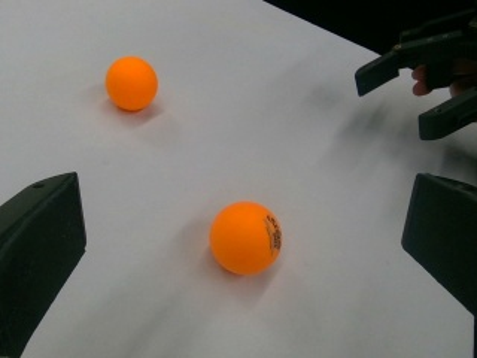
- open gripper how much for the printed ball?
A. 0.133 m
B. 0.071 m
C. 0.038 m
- C. 0.038 m
